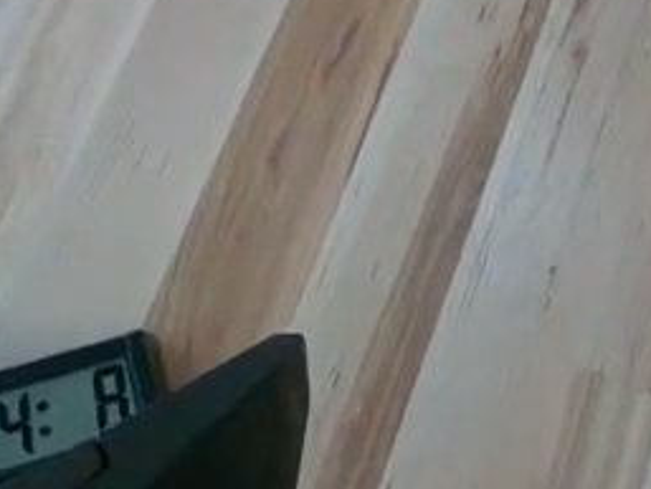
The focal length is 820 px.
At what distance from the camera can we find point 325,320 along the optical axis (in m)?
0.270

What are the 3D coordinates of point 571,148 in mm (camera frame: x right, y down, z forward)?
(86, -34, 276)

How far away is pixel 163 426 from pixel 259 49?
232 mm

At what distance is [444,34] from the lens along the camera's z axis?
11.45 inches

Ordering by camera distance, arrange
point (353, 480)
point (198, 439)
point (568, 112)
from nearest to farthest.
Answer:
point (198, 439)
point (353, 480)
point (568, 112)

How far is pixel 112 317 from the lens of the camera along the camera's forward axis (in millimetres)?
277

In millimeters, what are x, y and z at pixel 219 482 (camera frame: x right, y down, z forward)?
(-10, 23, 81)

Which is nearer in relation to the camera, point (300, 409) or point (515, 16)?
point (300, 409)

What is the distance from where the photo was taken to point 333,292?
272 millimetres

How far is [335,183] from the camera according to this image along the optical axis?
28.1cm

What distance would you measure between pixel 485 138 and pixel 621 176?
0.049 m

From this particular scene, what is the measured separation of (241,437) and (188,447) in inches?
0.43

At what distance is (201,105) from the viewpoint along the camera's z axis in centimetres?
29.3

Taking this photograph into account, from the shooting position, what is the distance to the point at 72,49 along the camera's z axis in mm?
303

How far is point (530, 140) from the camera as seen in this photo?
27.8 centimetres

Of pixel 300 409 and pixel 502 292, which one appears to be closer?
pixel 300 409

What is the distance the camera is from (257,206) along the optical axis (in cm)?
28.2

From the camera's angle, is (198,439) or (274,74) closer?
(198,439)

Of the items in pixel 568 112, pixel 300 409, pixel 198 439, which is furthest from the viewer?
pixel 568 112

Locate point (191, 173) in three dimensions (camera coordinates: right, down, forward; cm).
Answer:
(-4.4, -2.4, 28.7)

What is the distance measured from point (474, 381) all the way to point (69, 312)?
0.432 ft

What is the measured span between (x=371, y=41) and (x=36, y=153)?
0.391 ft
